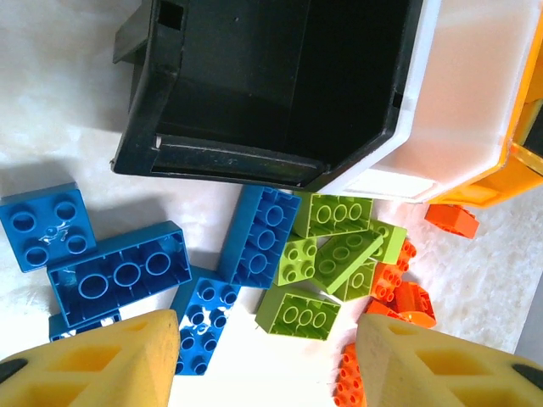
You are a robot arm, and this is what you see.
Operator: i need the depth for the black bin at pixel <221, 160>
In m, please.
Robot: about 0.161 m
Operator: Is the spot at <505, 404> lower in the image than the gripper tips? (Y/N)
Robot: Y
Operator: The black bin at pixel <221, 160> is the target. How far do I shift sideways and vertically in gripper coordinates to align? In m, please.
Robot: 0.023 m to the left, 0.021 m up
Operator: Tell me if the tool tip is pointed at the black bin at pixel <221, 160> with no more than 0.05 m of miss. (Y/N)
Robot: Y
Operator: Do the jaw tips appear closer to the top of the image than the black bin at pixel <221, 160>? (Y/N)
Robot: N
